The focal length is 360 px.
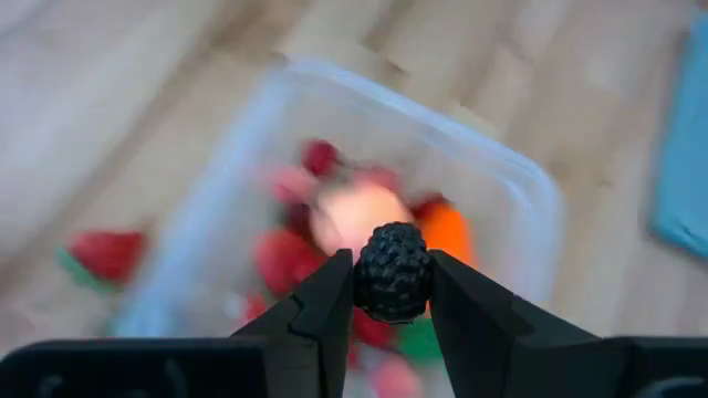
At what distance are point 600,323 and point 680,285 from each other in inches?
3.30

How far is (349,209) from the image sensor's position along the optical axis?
19.6 cm

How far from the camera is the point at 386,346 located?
20.3cm

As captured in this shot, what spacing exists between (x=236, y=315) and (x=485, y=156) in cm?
20.9

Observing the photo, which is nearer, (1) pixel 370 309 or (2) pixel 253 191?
(1) pixel 370 309

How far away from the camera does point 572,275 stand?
0.262m

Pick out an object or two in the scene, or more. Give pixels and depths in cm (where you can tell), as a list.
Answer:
- wooden table [133,77]: 24.0 cm
- small black blackberry [392,271]: 9.7 cm
- loose strawberry [106,253]: 19.3 cm
- clear tupperware [519,188]

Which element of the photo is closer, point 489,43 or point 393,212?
point 393,212

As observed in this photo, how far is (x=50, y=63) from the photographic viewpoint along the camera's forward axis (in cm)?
23.3

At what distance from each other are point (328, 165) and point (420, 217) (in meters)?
0.068

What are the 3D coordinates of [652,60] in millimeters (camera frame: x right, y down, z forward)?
(283, -137, 340)

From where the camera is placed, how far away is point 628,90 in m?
0.323

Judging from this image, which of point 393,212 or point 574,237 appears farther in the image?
point 574,237

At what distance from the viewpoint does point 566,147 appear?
0.293m

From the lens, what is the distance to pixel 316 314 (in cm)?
6.6

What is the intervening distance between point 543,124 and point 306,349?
306 millimetres

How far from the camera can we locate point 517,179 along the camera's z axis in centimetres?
27.5

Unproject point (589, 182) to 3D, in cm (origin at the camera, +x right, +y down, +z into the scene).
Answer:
(18.8, -1.6, 28.7)
